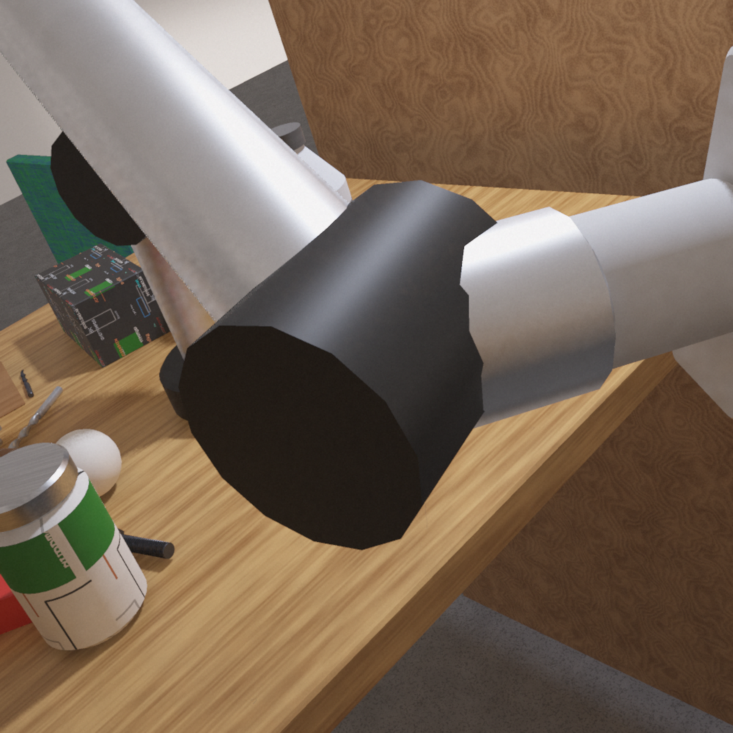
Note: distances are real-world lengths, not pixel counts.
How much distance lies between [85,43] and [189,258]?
12.4 centimetres

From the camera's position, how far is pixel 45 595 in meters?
0.470

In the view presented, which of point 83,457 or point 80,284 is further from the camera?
point 80,284

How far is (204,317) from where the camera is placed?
0.635m

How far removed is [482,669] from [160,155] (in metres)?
1.303

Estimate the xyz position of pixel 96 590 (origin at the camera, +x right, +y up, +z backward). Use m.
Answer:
(-0.142, -0.118, -0.479)

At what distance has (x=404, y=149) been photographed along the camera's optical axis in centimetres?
108.5

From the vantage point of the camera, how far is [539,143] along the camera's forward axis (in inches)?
36.96

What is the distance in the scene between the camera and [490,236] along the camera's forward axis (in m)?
0.282

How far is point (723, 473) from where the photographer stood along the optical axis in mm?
1015

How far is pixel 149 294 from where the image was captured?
80.0 cm

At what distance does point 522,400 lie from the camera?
0.926ft

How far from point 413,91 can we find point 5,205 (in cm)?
452.7

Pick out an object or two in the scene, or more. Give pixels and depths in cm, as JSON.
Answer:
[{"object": "jar", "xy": [64, 550], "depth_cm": 46.2}, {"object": "box", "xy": [103, 303], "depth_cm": 78.0}]

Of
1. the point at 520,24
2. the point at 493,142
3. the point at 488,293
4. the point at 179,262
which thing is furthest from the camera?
the point at 493,142

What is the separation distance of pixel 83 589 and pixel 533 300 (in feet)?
1.032

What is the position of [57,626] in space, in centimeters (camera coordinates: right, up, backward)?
(-16.3, -13.7, -48.1)

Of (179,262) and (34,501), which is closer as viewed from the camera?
(179,262)
